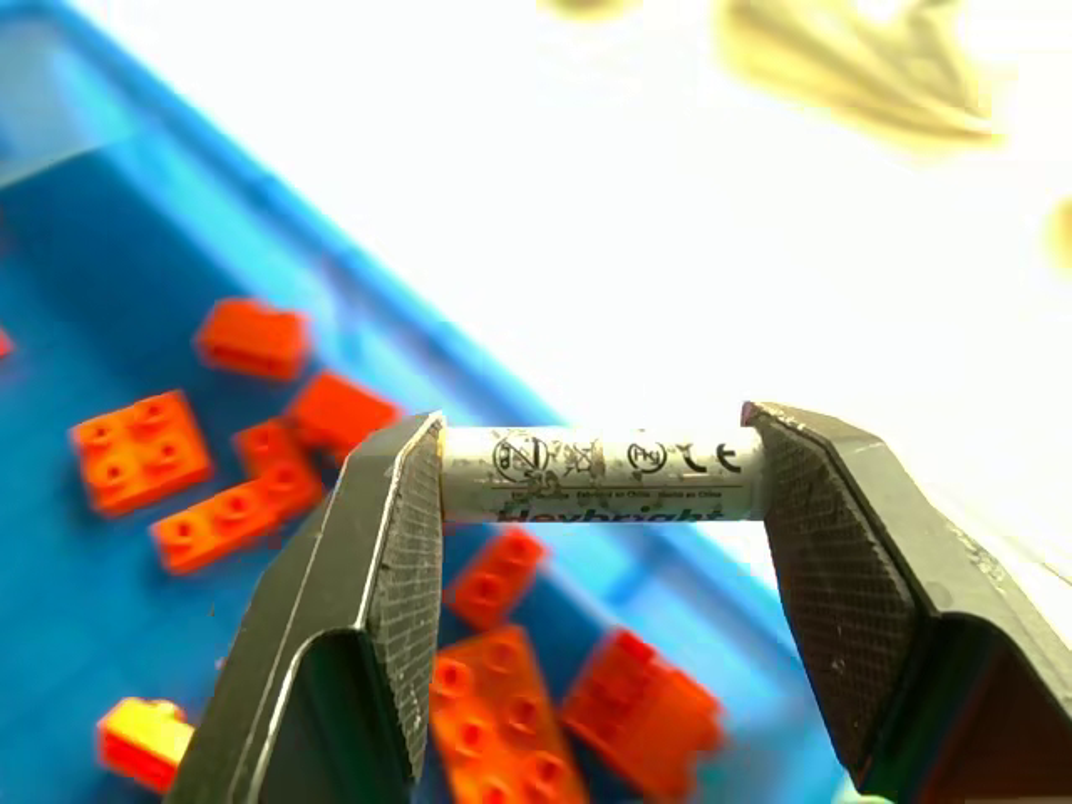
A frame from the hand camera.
1. Measure the battery for me, longest side. No need to be exact.
Around 5 centimetres
2. Need depth of the battery from the camera. No need to be exact.
Around 9 centimetres
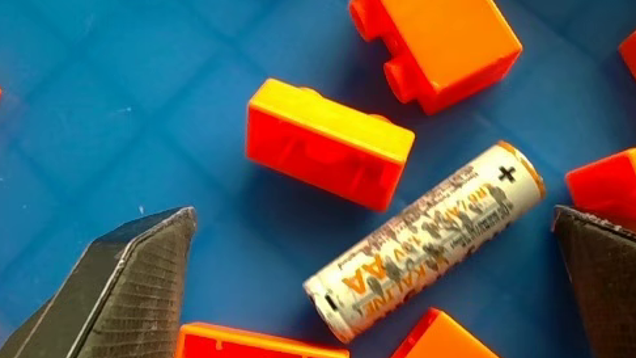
3. Need depth of the battery from the camera. No need to be exact.
Around 10 centimetres
